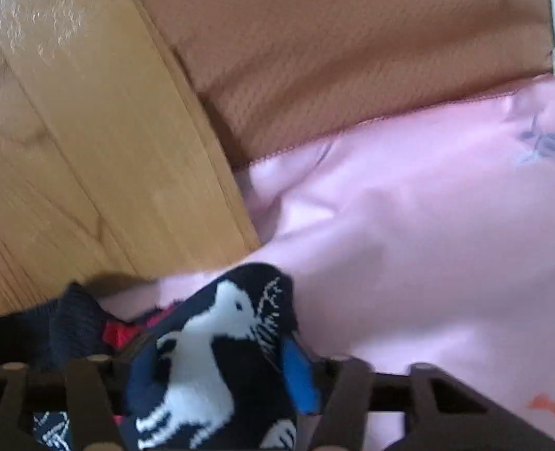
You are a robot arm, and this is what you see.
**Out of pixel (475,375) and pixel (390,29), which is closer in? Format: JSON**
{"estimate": "pixel (475,375)"}

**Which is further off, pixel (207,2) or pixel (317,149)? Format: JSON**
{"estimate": "pixel (317,149)"}

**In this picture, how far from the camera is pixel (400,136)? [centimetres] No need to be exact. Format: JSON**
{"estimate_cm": 19}

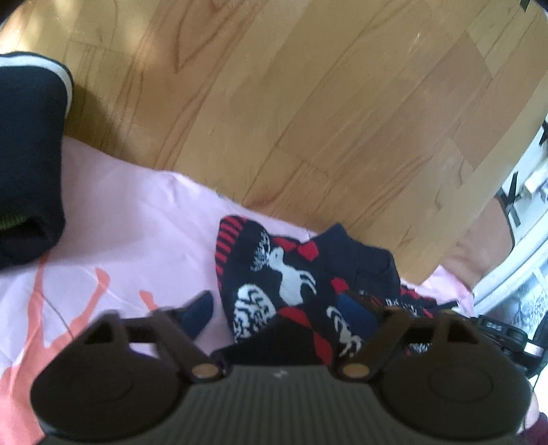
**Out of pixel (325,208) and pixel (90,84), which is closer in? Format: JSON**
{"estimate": "pixel (90,84)"}

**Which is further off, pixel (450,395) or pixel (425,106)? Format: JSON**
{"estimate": "pixel (425,106)"}

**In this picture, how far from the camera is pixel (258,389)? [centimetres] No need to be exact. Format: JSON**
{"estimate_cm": 5}

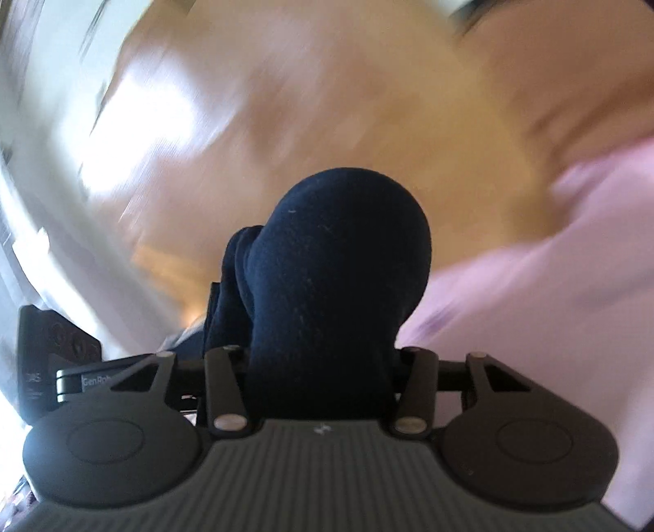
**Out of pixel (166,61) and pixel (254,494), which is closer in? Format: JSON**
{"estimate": "pixel (254,494)"}

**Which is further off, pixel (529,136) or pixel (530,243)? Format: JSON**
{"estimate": "pixel (530,243)"}

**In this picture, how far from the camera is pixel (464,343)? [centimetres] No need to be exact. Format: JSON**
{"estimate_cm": 23}

